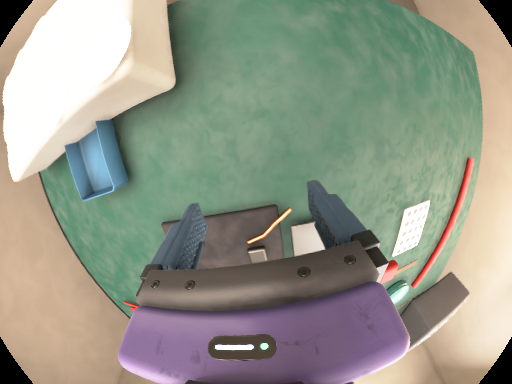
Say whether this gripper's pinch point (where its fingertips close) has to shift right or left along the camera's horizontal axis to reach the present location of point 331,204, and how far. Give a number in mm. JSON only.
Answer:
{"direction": "right", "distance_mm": 49}

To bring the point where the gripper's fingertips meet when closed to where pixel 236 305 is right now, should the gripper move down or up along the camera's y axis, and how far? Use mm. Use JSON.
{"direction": "down", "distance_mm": 24}

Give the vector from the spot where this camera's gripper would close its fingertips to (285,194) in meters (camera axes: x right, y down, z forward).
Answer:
(0.050, -0.008, 0.136)

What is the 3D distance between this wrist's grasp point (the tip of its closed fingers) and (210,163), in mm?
145

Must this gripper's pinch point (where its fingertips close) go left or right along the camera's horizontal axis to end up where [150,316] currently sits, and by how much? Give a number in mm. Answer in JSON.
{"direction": "left", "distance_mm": 36}

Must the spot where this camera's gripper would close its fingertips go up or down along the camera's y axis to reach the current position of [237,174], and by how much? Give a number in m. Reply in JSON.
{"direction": "up", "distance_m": 0.040}

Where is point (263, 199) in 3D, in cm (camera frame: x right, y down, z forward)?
(1.2, 1.2, 29.2)

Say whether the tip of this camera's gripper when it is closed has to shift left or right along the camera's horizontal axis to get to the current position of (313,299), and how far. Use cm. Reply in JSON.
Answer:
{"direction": "right", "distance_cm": 1.9}

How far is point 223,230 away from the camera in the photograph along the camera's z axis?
299 mm

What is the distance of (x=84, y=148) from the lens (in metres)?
0.23

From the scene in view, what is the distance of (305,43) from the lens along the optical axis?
196mm

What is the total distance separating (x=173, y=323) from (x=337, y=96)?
0.31 m

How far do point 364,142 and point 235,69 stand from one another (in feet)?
0.78

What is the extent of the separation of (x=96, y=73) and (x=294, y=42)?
261 mm

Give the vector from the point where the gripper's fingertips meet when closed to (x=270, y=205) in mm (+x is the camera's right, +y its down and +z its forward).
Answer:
(25, 10, 136)

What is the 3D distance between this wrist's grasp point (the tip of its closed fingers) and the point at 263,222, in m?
0.15

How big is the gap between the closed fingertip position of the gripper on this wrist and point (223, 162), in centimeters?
13.7

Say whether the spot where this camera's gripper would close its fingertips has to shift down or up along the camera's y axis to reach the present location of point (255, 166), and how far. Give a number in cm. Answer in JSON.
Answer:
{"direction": "up", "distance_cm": 5.2}

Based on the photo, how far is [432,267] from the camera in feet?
1.42

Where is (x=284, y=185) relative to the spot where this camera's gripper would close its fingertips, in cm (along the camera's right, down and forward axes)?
(4.8, -2.3, 13.0)
